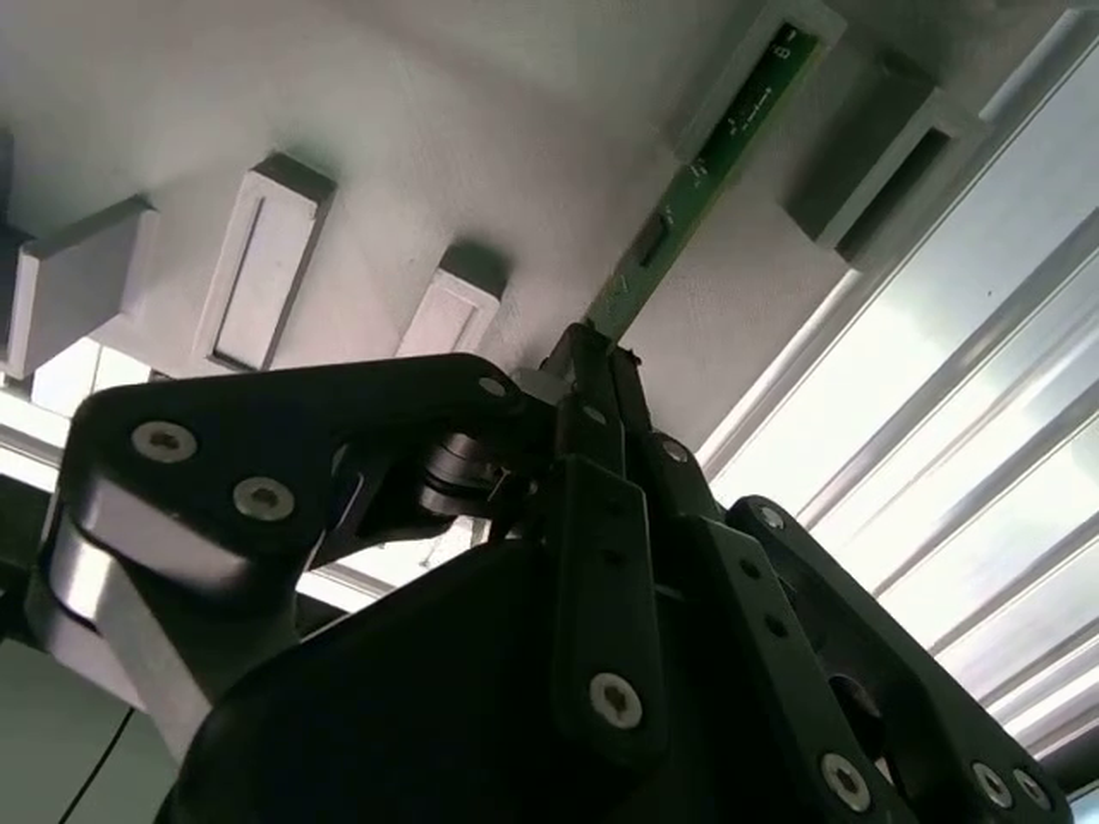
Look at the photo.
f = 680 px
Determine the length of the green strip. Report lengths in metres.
0.074
